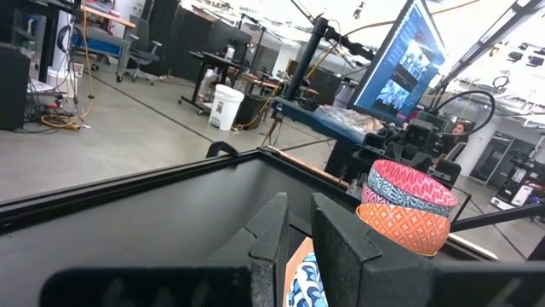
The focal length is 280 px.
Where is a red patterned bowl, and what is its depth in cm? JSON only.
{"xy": [407, 179], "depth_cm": 38.6}
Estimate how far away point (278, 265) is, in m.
0.07
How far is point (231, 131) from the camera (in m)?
3.90
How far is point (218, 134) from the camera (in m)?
3.65
